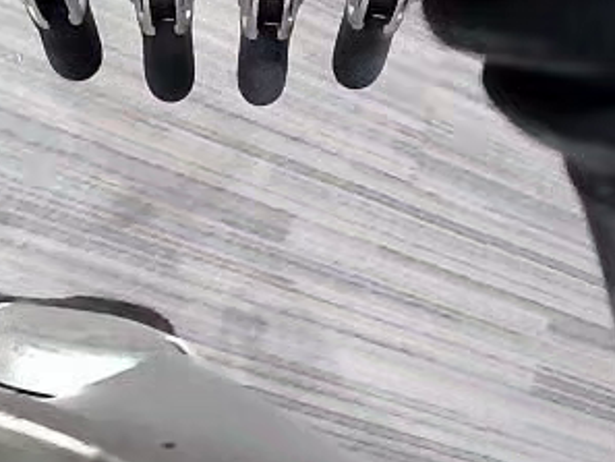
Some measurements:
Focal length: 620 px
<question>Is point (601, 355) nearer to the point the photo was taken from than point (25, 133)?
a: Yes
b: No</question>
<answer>b</answer>
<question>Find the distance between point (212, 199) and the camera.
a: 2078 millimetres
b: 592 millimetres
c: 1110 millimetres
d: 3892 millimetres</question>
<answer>b</answer>
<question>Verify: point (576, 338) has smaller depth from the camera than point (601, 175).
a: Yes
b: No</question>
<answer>b</answer>
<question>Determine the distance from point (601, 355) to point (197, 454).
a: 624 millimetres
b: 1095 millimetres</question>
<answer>a</answer>
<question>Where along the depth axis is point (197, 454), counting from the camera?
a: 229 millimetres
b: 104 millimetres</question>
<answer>a</answer>
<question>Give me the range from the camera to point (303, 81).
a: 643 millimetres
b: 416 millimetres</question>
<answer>a</answer>
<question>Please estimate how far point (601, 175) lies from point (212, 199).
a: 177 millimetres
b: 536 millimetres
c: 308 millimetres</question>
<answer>b</answer>
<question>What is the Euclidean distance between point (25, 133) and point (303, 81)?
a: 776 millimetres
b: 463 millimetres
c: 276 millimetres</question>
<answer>c</answer>
